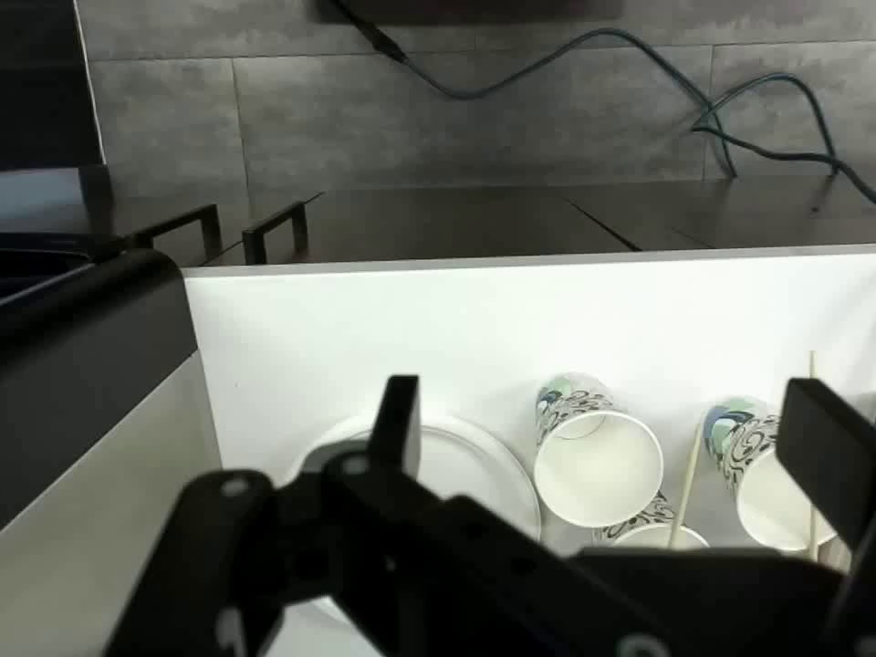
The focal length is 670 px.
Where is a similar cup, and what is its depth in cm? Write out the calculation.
Position in the image: (599, 464)
Edges: (596, 527), (602, 383)
Apparent size = √((602 - 596)² + (527 - 383)²) = 144 px
Actual size ≈ 10.4 cm
Distance from the camera = focal length · actual size / apparent size = 670 · 10.4 / 144 = 48.4 cm
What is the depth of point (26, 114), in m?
1.284
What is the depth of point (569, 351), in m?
0.546
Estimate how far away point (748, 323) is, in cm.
54.2
